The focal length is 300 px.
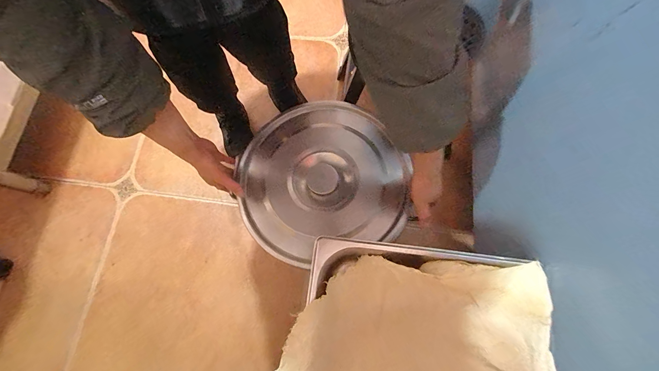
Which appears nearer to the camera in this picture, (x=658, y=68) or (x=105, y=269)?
(x=658, y=68)

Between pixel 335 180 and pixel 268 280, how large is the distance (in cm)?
37.2

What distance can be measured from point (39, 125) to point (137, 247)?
456 mm

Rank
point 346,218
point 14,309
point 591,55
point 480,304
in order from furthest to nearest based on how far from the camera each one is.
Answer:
point 14,309, point 346,218, point 591,55, point 480,304

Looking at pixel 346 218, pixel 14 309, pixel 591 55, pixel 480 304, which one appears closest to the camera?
pixel 480 304

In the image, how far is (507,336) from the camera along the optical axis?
0.368 meters

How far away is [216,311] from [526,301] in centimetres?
73.3

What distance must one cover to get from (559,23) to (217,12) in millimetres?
595

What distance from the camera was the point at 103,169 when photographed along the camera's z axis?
932mm

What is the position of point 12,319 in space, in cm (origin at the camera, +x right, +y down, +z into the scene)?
(-89.1, 37.7, 82.8)

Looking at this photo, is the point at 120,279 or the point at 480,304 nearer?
the point at 480,304

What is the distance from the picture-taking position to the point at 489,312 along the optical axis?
388 mm

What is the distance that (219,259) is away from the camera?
85.7 cm

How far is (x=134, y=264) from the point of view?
0.878 metres

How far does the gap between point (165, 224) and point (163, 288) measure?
0.185 meters

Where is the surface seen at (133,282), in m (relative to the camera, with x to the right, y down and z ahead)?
(-0.571, 0.284, 0.864)

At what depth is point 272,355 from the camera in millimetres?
737

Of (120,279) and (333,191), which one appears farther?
(120,279)

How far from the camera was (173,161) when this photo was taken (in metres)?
0.918

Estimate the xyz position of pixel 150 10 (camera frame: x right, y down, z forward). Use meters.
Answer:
(-0.258, -0.252, 0.428)

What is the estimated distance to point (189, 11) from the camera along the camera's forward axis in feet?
1.455

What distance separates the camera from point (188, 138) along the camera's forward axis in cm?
49.7

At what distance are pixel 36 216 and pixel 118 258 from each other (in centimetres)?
30.7
